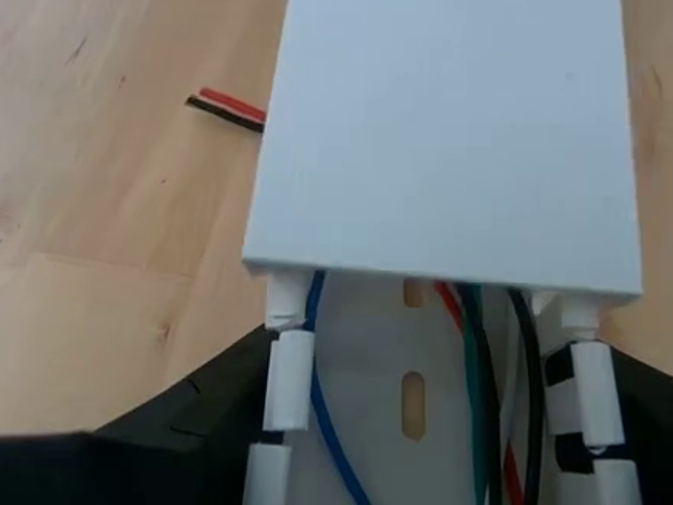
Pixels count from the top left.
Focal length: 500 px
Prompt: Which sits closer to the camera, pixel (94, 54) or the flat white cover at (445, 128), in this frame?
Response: Closer: the flat white cover at (445, 128)

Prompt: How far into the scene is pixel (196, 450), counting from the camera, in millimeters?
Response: Estimated at 57 millimeters.

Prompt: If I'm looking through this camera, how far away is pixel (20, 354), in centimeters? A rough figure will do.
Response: That's 10 centimeters.

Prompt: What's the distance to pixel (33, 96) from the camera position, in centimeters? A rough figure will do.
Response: Somewhere near 12 centimeters.

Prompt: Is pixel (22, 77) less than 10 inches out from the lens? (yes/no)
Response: yes

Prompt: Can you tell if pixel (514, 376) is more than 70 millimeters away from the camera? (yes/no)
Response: yes

